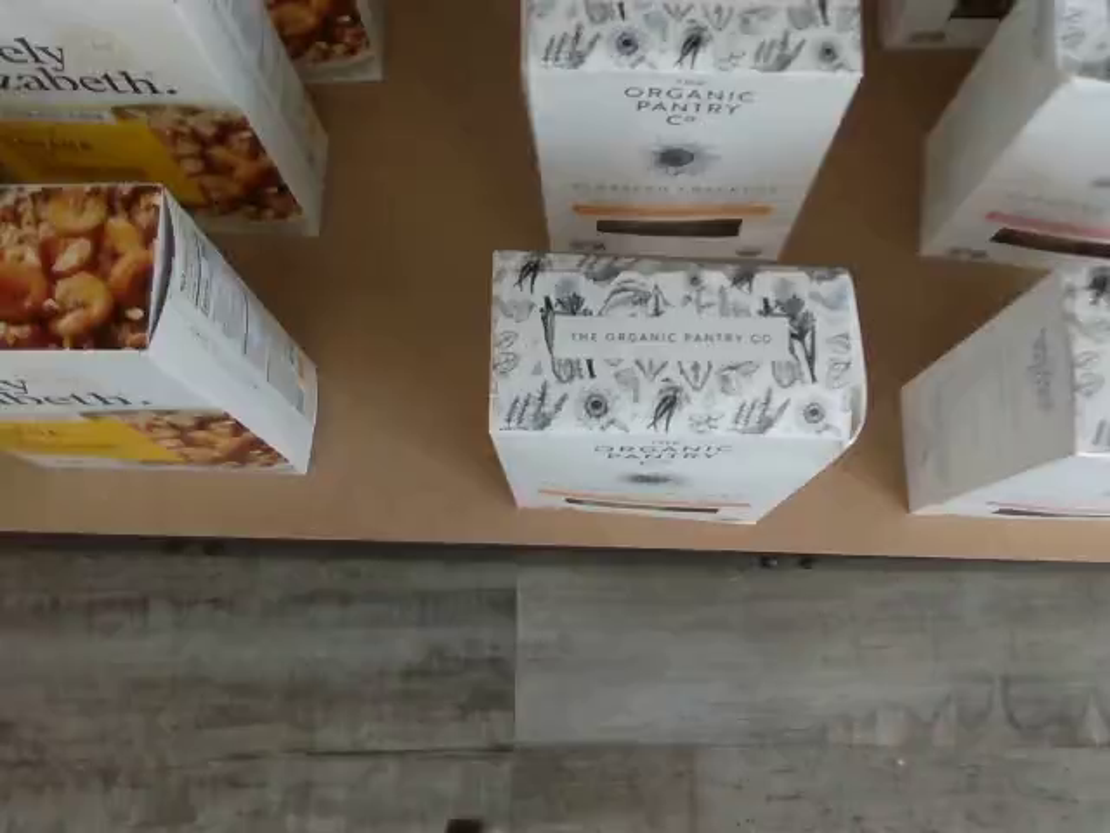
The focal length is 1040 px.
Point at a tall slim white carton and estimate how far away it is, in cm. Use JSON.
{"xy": [675, 384], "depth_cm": 34.3}
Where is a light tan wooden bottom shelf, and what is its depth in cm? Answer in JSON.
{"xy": [417, 346], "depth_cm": 53.8}
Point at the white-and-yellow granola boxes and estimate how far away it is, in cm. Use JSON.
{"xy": [150, 332], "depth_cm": 33.2}
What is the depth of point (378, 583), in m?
0.59
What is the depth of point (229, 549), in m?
0.59
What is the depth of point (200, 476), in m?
0.53
